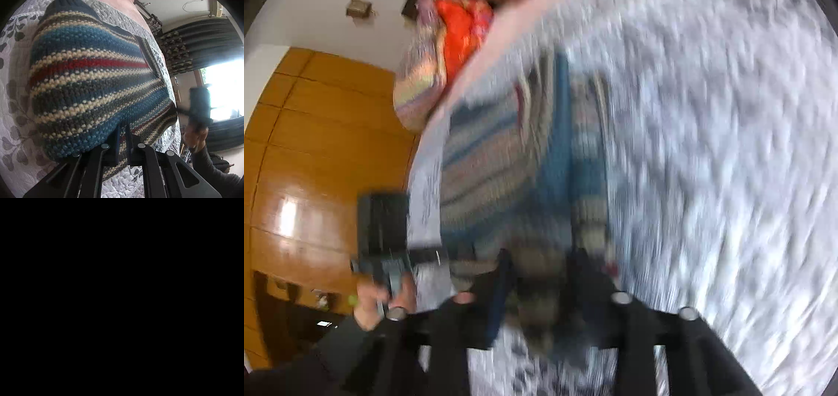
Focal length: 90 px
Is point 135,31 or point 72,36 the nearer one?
Point 72,36

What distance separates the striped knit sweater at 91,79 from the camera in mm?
Approx. 85 mm

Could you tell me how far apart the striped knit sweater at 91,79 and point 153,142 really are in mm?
Approx. 151 mm

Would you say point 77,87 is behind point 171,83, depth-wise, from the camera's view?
No

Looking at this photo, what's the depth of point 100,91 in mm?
Approx. 94 mm

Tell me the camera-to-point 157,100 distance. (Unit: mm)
Approx. 178 mm

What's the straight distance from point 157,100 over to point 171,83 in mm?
Approx. 2134 mm

